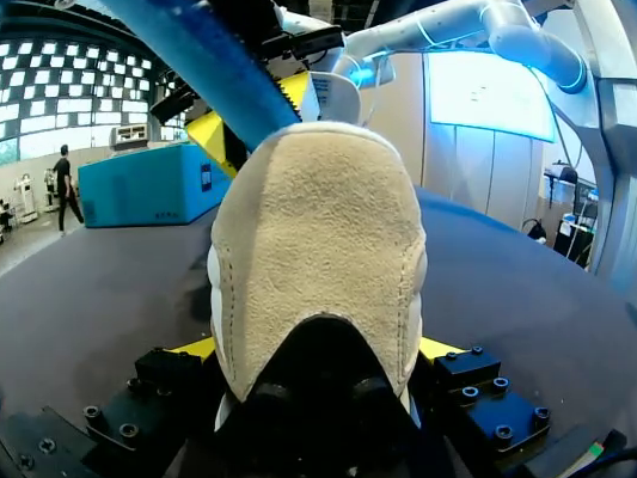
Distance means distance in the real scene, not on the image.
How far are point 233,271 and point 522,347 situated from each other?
0.644ft

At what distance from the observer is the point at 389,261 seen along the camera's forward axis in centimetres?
7.8

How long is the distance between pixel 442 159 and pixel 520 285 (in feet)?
7.024

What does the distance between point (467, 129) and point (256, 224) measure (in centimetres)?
253.7

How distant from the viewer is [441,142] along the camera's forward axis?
193.5 centimetres

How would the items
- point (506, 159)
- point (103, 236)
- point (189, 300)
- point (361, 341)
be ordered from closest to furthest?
1. point (361, 341)
2. point (189, 300)
3. point (103, 236)
4. point (506, 159)

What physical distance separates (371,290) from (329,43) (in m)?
0.154

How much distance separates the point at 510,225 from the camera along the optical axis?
2132 millimetres

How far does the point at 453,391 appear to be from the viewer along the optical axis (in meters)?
0.064

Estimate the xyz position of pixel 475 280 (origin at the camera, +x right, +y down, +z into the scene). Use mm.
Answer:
(164, 43, 226)

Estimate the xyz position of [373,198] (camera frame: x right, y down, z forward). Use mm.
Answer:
(18, -13, 79)

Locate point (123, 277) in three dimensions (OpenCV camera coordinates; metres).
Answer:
(-0.216, 0.042, 0.217)

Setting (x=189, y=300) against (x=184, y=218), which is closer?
(x=189, y=300)

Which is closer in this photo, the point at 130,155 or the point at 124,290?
the point at 124,290

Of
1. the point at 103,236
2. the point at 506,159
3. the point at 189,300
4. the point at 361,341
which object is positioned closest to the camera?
the point at 361,341

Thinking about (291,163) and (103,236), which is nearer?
(291,163)

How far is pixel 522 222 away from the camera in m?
2.008

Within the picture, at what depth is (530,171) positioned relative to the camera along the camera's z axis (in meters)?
1.830

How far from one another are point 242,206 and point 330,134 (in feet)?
0.122

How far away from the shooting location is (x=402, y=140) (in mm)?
2029

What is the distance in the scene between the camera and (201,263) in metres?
0.261

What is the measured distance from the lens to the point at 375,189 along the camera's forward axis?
0.259ft

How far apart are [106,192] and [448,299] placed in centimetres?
58.2
